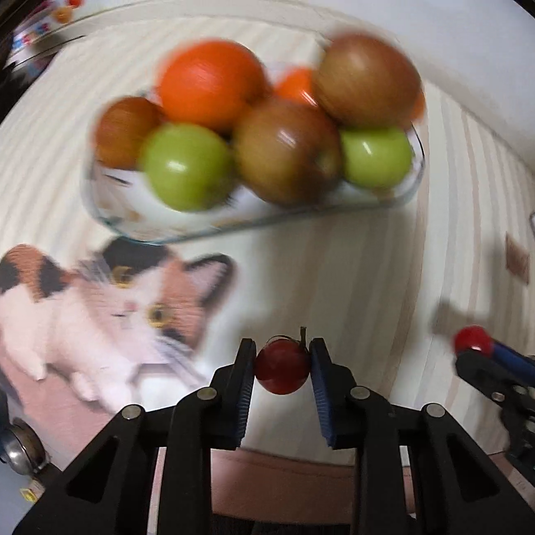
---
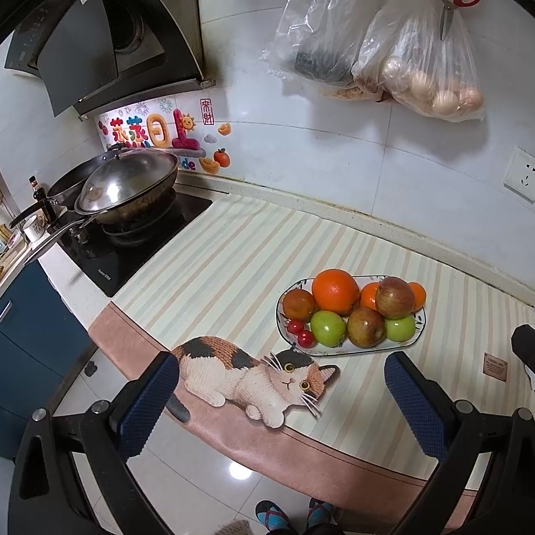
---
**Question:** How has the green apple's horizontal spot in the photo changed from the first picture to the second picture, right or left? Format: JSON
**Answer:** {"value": "right"}

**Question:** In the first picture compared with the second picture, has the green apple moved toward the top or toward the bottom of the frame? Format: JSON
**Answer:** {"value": "toward the top"}

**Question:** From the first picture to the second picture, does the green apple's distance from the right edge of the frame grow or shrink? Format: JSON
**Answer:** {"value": "shrink"}

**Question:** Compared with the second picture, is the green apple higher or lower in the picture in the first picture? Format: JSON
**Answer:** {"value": "higher"}

